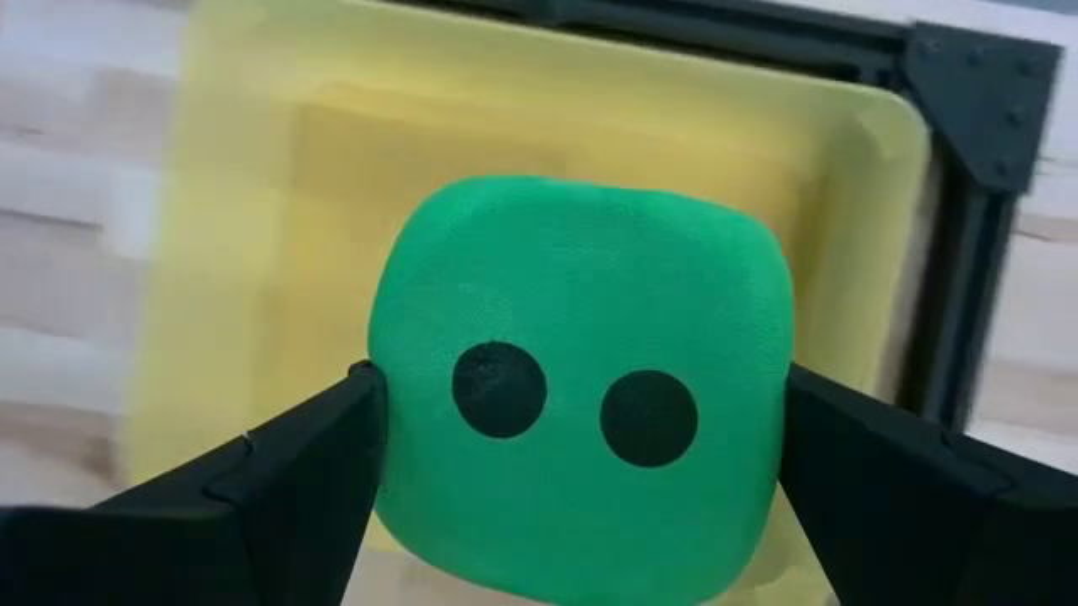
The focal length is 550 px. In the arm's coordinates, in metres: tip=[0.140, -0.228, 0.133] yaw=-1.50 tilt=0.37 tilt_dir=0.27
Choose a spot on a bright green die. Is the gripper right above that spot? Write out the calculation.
Bright green die: at (580, 391)
Where the gripper would land: (590, 395)
Offset right in the image ≈ -0.002 m
Offset up in the image ≈ 0.002 m
Image right, in the arm's axes = (cos(yaw), sin(yaw)) = (cos(-1.50), sin(-1.50)) = (0.071, -0.997)
Image up, in the arm's axes = (-sin(yaw), cos(yaw)) = (0.997, 0.071)
Move = offset right · image right + offset up · image up = -0.002 · (0.071, -0.997) + 0.002 · (0.997, 0.071) = (0.002, 0.002) m
Target = tip + move = (0.140, -0.228) + (0.002, 0.002) = (0.142, -0.226) m
Distance to move = √(0.002² + 0.002²) = 0.003 m
Lined up (within 0.02 m)? 0.003 < 0.02, so yes
